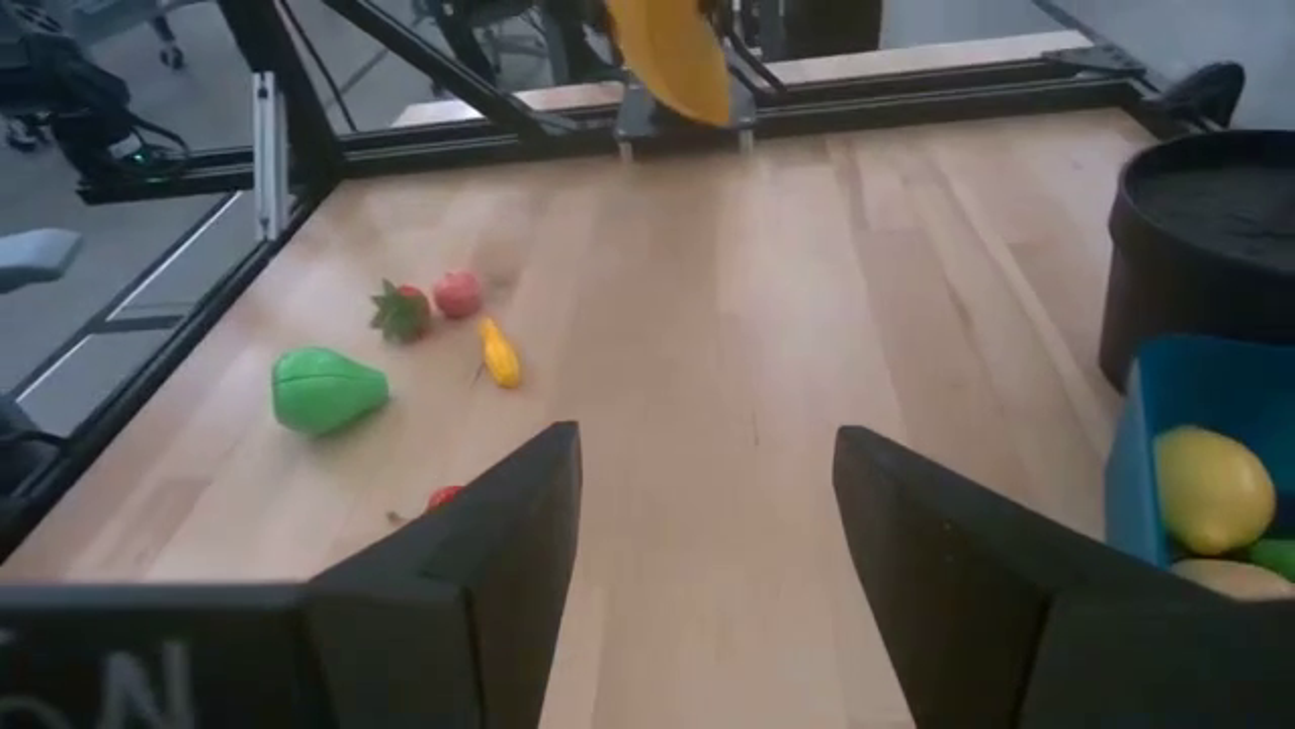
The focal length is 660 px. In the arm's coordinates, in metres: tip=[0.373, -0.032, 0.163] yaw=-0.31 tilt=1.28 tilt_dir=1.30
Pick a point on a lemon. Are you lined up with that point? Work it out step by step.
Lemon: at (1217, 484)
Going straight down, the gripper lands: below the picture
Offset right in the picture: about 0.184 m
Offset up in the picture: about 0.084 m
Picture right, in the arm's axes = (cos(yaw), sin(yaw)) = (cos(-0.31), sin(-0.31)) = (0.952, -0.305)
Picture up, in the arm's axes = (-sin(yaw), cos(yaw)) = (0.305, 0.952)
Move = offset right * picture right + offset up * picture up = 0.184 * (0.952, -0.305) + 0.084 * (0.305, 0.952) = (0.201, 0.024) m
Target = tip + move = (0.373, -0.032) + (0.201, 0.024) = (0.574, -0.008) m
Distance to move = sqrt(0.201^2 + 0.024^2) = 0.202 m
Lined up (within 0.02 m)? 0.202 >= 0.02, so no
